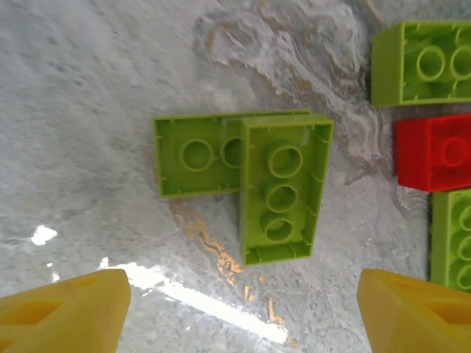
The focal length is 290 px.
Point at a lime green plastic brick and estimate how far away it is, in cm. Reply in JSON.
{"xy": [285, 154], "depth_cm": 11.1}
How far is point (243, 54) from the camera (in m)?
0.124
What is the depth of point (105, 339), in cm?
7.9
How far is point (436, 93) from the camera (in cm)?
12.4
